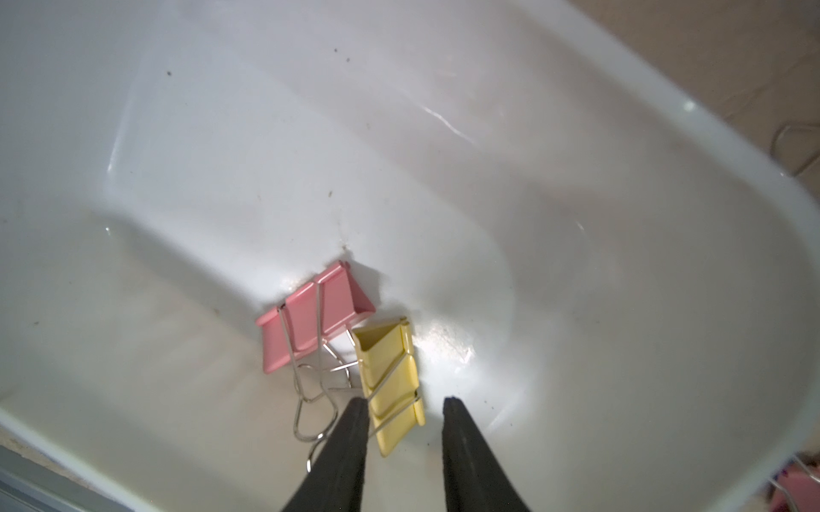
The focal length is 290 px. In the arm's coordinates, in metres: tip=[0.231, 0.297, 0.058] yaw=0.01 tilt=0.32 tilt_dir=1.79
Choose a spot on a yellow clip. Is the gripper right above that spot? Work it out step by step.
Yellow clip: at (390, 368)
Spot straight below the gripper: (412, 353)
Error right in the picture ≈ -0.010 m
Error up in the picture ≈ -0.004 m
Picture right, in the arm's axes = (cos(yaw), sin(yaw)) = (cos(0.01), sin(0.01)) = (1.000, 0.010)
Picture up, in the arm's axes = (-sin(yaw), cos(yaw)) = (-0.010, 1.000)
Move = error right × picture right + error up × picture up = -0.010 × (1.000, 0.010) + (-0.004) × (-0.010, 1.000) = (-0.010, -0.004) m
Target = tip + move = (0.231, 0.297) + (-0.010, -0.004) = (0.221, 0.293) m
Distance to move = √((-0.010)² + (-0.004)²) = 0.011 m
Lined up (within 0.02 m)? 0.011 < 0.02, so yes
